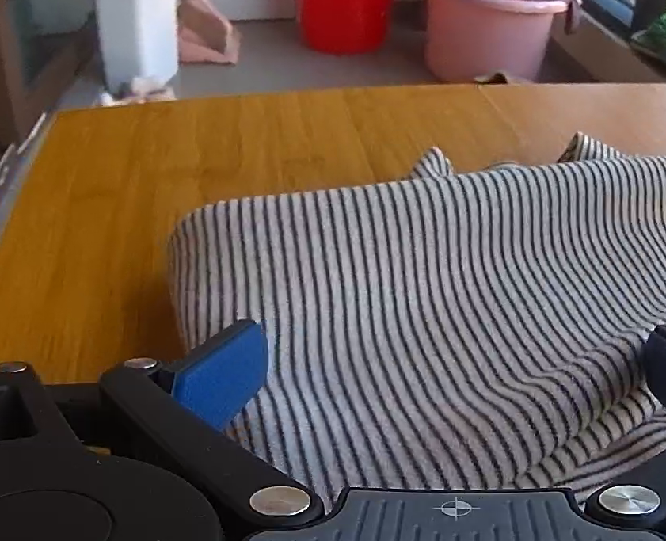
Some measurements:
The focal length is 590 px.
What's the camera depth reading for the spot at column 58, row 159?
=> approximately 1.0ft
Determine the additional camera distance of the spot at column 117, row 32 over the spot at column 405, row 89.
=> approximately 3.3ft
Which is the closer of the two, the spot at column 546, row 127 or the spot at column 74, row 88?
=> the spot at column 546, row 127
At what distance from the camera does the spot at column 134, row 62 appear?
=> approximately 4.6ft
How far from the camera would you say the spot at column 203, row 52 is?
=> approximately 5.3ft
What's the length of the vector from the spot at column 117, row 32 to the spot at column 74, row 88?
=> approximately 0.7ft
